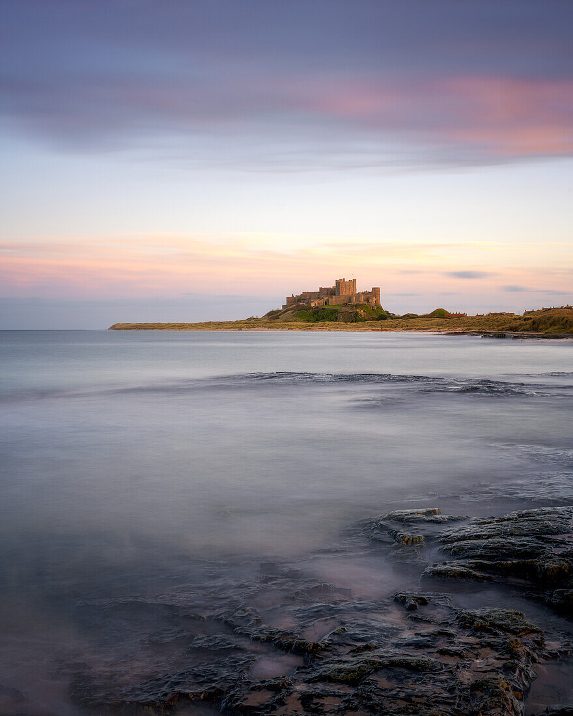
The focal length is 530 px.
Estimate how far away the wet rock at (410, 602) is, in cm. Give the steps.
Edges: (392, 597), (429, 602)
Actual size ≈ 26.6 cm
Size in the image = √((429 − 392)² + (602 − 597)²) = 37 px
Distance from the camera = focal length × actual size / size in the image = 530 × 26.6 / 37 = 381.0 cm
